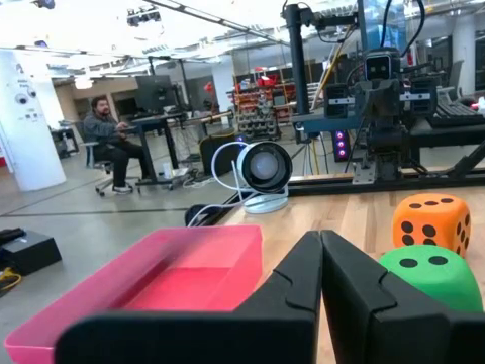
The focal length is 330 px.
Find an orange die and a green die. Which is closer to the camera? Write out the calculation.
Orange die: at (432, 213), depth ≈ 40.2 cm
Green die: at (430, 267), depth ≈ 29.5 cm
Depths: 29.5 < 40.2
Closer: green die
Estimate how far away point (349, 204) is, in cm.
69.2
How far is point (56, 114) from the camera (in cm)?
528.2
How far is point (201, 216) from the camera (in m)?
0.687
